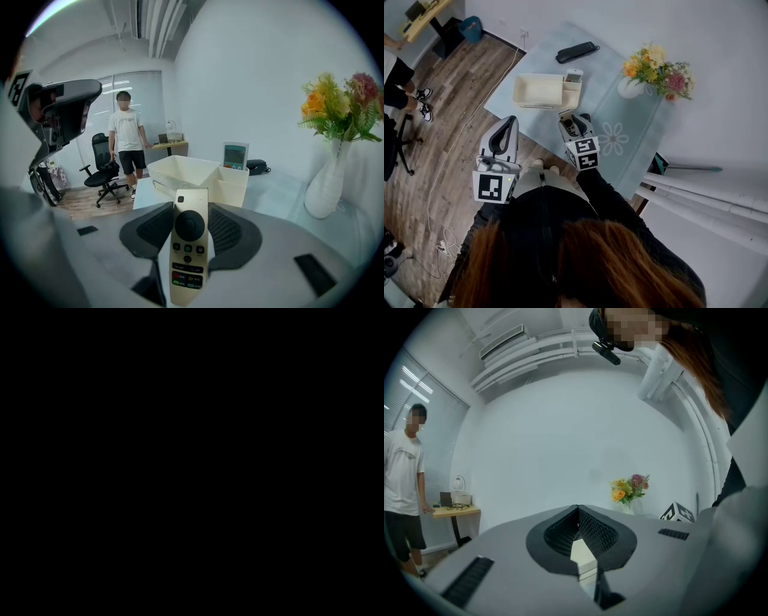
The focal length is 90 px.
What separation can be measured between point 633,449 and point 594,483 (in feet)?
1.493

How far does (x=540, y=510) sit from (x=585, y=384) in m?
1.517

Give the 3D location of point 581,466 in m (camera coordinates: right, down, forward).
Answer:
(0.039, 0.040, 0.732)

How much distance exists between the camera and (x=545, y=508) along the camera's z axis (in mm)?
681

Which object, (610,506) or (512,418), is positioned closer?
(610,506)

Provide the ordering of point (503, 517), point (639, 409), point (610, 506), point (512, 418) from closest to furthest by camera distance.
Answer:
point (610, 506) → point (503, 517) → point (639, 409) → point (512, 418)

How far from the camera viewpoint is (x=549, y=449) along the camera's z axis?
2.622 ft

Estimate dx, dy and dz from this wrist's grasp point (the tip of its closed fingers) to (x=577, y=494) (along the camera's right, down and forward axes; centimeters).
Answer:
(0.1, 21.0, 57.2)

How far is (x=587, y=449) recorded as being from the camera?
75.9 centimetres

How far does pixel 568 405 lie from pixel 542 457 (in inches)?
24.96

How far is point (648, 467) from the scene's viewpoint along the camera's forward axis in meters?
0.663

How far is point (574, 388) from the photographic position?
38.10 inches

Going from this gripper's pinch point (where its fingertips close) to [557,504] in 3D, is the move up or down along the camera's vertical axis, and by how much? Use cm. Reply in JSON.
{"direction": "down", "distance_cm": 29.5}

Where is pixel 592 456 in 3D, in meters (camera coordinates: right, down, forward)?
(0.134, -0.039, 0.741)

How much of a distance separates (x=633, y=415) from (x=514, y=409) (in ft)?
4.926

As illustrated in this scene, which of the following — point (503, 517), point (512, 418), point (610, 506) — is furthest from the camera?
point (512, 418)

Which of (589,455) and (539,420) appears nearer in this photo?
(589,455)

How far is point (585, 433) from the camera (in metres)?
0.797

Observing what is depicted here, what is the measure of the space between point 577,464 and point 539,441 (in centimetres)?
43.4

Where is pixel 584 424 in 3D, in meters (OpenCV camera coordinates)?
(0.080, -0.353, 0.823)

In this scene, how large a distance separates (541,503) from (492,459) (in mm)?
826

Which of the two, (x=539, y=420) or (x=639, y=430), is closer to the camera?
(x=639, y=430)

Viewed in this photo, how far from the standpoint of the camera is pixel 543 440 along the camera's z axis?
0.830 m

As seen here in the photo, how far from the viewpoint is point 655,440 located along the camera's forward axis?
708mm

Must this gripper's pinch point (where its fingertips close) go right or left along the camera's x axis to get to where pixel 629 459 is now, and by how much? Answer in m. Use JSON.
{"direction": "right", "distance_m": 0.441}

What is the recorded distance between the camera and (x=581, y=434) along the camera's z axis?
79.7cm

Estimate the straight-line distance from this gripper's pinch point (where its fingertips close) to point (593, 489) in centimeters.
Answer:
60.5
